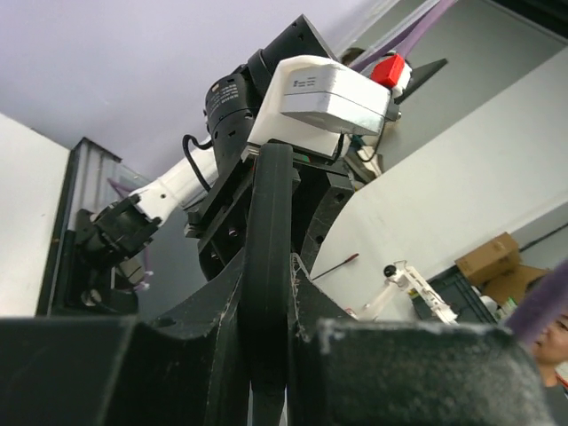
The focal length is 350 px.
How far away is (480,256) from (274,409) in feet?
7.481

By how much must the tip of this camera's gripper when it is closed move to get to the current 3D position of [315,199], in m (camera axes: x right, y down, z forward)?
(0.025, -0.028, 0.066)

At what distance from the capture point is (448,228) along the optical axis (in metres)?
2.304

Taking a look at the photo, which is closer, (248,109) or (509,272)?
(248,109)

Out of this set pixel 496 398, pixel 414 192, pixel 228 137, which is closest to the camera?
pixel 496 398

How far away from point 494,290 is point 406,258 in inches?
21.56

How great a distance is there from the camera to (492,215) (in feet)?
7.245

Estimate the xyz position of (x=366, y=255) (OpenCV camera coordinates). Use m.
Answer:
(0.607, 0.273, 2.499)

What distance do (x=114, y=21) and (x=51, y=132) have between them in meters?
0.268

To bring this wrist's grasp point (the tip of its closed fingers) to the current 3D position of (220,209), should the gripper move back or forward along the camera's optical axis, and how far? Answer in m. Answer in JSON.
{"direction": "forward", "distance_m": 0.076}

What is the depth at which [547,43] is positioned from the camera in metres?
2.526

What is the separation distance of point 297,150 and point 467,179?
2.517m

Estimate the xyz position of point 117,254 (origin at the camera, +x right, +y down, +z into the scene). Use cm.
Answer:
(-26.7, 6.0, 56.3)

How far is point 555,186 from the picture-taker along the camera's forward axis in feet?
6.895

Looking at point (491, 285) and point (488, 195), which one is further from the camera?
point (488, 195)

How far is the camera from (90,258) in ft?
1.843

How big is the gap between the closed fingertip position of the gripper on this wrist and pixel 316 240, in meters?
0.086

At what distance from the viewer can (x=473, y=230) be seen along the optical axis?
2.229 m

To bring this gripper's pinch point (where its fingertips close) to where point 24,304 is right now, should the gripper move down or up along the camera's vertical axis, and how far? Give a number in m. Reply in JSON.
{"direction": "down", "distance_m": 0.100}

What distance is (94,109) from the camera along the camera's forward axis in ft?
2.366

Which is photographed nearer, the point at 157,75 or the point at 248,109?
the point at 248,109

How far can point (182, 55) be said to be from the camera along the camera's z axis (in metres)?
0.711

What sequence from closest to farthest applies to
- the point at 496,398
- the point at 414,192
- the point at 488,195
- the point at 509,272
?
the point at 496,398, the point at 509,272, the point at 488,195, the point at 414,192

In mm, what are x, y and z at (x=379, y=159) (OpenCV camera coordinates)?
(785, -466, 2815)

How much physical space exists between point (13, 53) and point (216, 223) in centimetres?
64.3

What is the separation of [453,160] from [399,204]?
1.607 ft

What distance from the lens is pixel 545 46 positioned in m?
2.524
